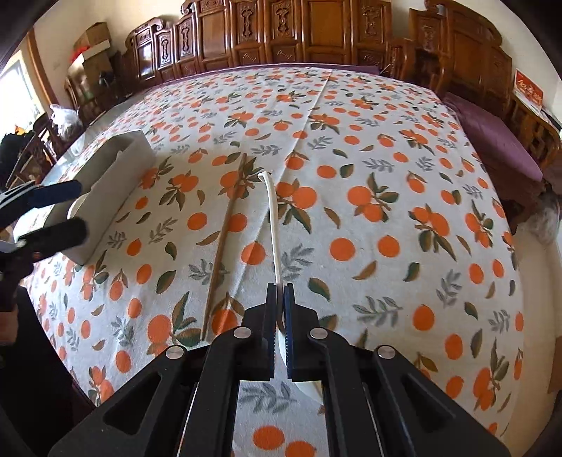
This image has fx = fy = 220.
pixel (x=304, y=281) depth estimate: 6.3 inches
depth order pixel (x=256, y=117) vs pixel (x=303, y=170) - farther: Pixel (x=256, y=117)
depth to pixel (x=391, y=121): 11.0 inches
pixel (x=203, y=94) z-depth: 17.0 inches
